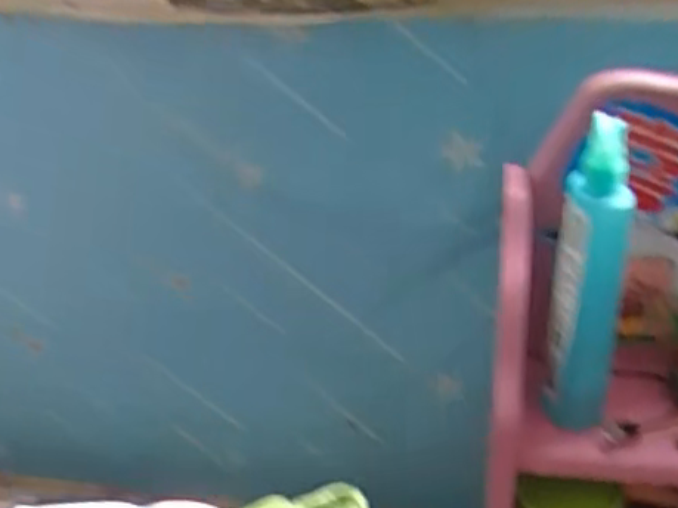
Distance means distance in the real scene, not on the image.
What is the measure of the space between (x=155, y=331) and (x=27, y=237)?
0.146m

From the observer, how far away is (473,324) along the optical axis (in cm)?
72.5

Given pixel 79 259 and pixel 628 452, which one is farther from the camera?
pixel 79 259

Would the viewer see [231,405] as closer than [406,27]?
No

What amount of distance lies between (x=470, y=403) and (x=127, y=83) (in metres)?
0.396

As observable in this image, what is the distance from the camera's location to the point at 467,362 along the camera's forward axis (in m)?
0.747

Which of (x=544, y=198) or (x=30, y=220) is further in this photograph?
(x=30, y=220)

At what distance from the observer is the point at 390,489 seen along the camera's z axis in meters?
0.815

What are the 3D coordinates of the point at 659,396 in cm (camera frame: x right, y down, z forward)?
(22.4, 9.9, 59.1)

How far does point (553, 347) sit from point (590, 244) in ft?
0.253

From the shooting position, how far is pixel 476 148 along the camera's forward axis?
637 millimetres

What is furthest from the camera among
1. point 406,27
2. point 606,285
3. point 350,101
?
point 350,101

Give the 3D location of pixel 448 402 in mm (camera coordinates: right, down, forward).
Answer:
(98, 134, 770)

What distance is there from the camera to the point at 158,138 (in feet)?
2.300

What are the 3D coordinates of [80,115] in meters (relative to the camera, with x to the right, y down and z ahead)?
(-0.212, -0.113, 0.716)

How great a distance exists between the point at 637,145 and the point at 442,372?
301mm

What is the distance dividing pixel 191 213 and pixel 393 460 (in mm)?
299

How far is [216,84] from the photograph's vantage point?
2.219 feet

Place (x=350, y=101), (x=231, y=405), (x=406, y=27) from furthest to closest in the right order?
(x=231, y=405) > (x=350, y=101) > (x=406, y=27)

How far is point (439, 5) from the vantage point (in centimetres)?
63.4

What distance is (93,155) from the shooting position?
2.423ft

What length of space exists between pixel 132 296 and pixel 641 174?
47.6 centimetres

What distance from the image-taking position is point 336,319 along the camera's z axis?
0.774 m
